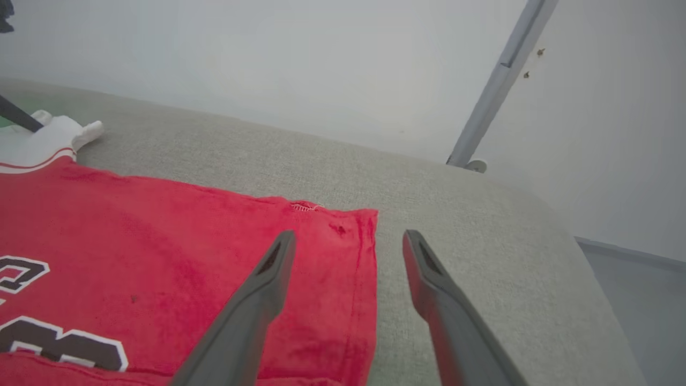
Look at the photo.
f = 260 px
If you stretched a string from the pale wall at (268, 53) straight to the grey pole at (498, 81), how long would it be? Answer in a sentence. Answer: The straight-line distance between the pale wall at (268, 53) and the grey pole at (498, 81) is 40.0 cm.
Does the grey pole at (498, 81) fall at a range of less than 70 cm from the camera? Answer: yes
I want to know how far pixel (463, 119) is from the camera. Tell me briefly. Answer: Measured from the camera, pixel (463, 119) is 49.9 cm away.
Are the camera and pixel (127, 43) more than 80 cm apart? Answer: no
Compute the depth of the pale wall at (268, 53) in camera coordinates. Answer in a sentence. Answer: In camera coordinates, the pale wall at (268, 53) has a depth of 45.6 cm.
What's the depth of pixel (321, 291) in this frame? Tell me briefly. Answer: The camera depth at pixel (321, 291) is 18.8 cm.
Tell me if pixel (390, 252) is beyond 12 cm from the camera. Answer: yes
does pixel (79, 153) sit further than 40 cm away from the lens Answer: no
